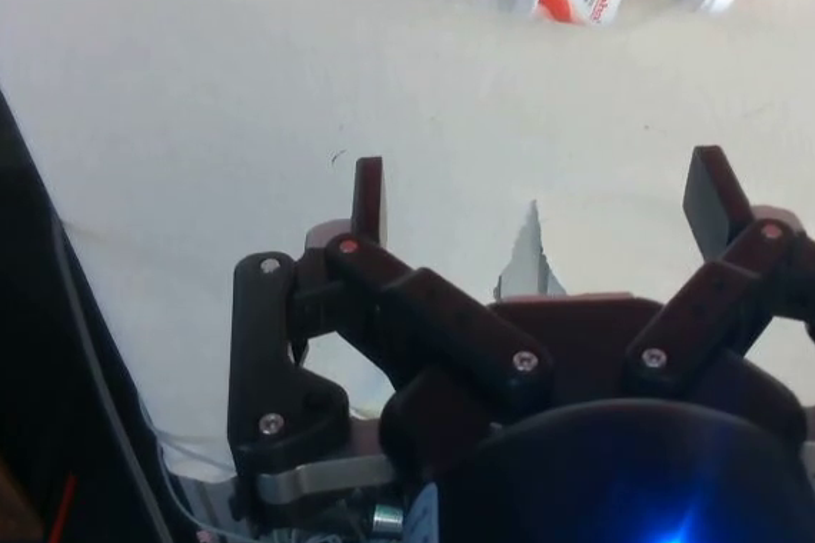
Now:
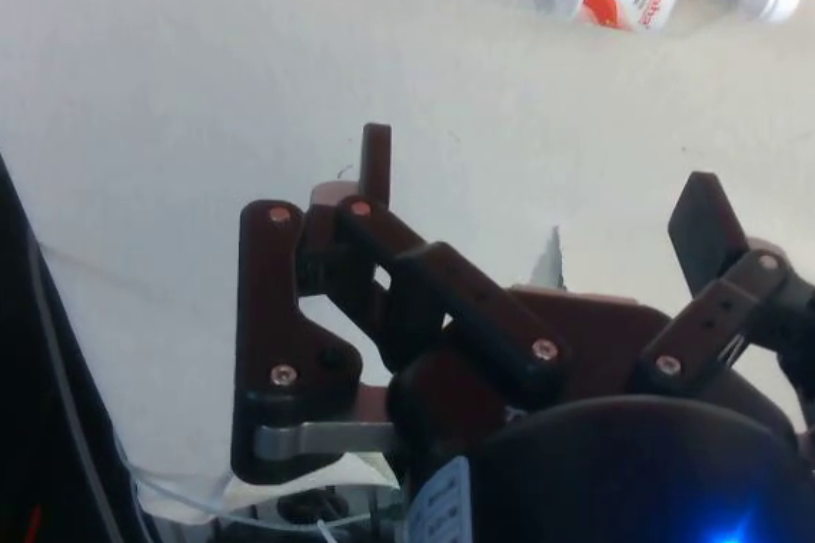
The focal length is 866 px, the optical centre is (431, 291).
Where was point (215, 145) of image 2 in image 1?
[220, 136]
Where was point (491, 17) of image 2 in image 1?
[463, 14]
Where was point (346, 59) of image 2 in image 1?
[334, 55]
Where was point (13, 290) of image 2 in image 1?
[41, 272]
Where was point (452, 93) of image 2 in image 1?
[432, 83]
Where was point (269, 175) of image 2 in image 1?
[270, 161]
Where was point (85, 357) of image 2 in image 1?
[111, 332]
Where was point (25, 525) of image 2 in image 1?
[61, 490]
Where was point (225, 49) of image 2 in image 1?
[225, 50]
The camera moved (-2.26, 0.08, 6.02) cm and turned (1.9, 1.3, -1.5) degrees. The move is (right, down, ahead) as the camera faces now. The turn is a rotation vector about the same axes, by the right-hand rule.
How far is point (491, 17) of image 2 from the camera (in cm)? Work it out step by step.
Same point in image 1: (463, 14)
Lens distortion: small
With the camera's turn undone = (463, 14) rotated by (-1.9, -1.3, 1.5) degrees = (450, 46)
Shift in x = 450 − 491 = -41 px
Pixels from centre = 450 − 431 = 19 px
Depth = (focal length × move right − pixels from centre × move ahead) ÷ shift = (866 × (-2.26) − 19 × 6.02) ÷ (-41) = (-1957.16 − 114.38) ÷ (-41) = -2071.54 ÷ (-41) = 50.5 cm
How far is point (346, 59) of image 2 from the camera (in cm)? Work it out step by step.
Same point in image 1: (334, 55)
Lens distortion: small
With the camera's turn undone = (334, 55) rotated by (-1.9, -1.3, 1.5) degrees = (321, 82)
Shift in x = 321 − 346 = -25 px
Pixels from centre = 321 − 431 = -110 px
Depth = (focal length × move right − pixels from centre × move ahead) ÷ shift = (866 × (-2.26) − (-110) × 6.02) ÷ (-25) = (-1957.16 − (-662.2)) ÷ (-25) = -1294.96 ÷ (-25) = 51.8 cm
